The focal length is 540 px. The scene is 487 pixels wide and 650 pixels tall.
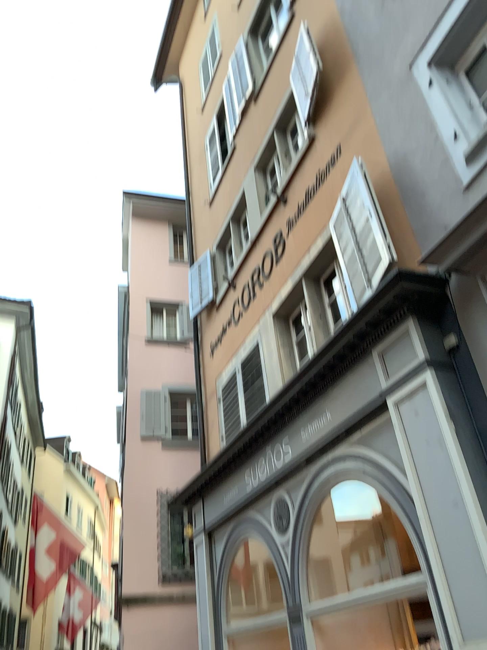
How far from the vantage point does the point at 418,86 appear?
4.43m

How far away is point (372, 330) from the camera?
13.9 feet

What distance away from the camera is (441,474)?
3463 mm

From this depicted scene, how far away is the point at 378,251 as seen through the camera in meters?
4.50

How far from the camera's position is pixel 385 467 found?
164 inches

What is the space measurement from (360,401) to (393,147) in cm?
217

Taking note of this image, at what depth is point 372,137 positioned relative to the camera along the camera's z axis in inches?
190

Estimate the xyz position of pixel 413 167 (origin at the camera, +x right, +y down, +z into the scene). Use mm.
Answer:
(1390, -1224, 4387)

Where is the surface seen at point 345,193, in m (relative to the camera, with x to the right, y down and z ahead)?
(0.90, -1.10, 4.73)

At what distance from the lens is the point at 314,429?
4.97m

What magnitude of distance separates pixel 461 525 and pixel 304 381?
74.2 inches

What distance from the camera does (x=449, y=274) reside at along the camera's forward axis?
148 inches

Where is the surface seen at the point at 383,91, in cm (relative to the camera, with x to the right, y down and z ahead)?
(125, -201, 479)

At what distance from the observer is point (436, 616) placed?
3.41 m
